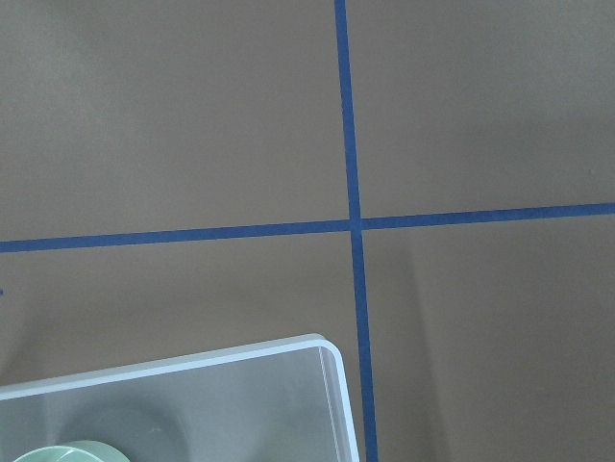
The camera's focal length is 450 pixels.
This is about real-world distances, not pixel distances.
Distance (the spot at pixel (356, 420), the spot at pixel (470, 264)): 0.16 meters
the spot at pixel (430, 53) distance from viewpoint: 0.40 meters
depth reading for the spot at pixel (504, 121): 0.39 meters
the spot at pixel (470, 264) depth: 0.38 meters
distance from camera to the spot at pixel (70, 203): 0.40 meters
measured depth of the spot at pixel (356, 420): 0.38 meters
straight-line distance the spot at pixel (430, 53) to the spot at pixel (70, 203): 0.35 meters
